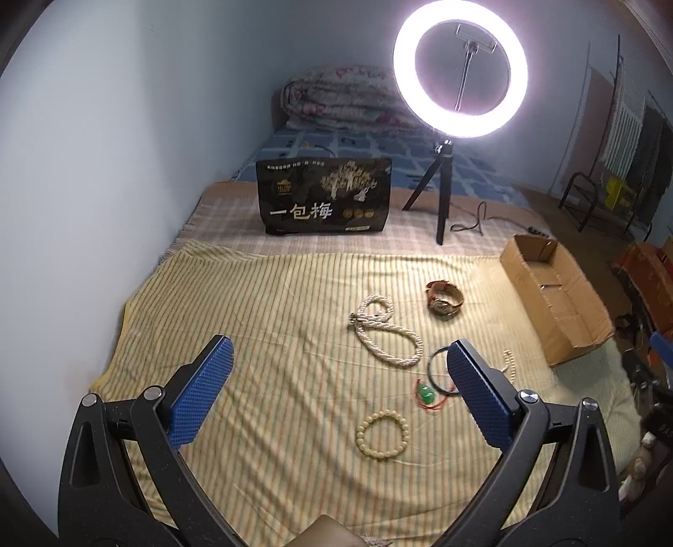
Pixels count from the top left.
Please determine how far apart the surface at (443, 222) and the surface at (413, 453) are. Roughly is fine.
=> I'd say 17 in.
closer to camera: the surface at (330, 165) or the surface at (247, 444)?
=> The surface at (247, 444), it seems.
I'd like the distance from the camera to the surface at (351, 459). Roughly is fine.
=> Roughly 9 in.
